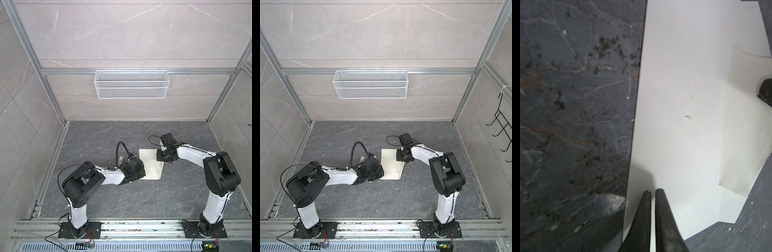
How do the long cream-white paper envelope located at (680,109) and pixel (723,192) compare, which is closer to the camera?
(a) the long cream-white paper envelope located at (680,109)
(b) pixel (723,192)
a
How do pixel (657,183) and pixel (541,24) compare, which is closer to the camera?
(a) pixel (657,183)
(b) pixel (541,24)
b
How do pixel (577,214) and pixel (696,230) compare, which is closer to the camera?
(a) pixel (577,214)
(b) pixel (696,230)
a
For this image, determine the depth of pixel (601,179).
(a) 53 mm
(b) 82 mm
(c) 128 mm
b
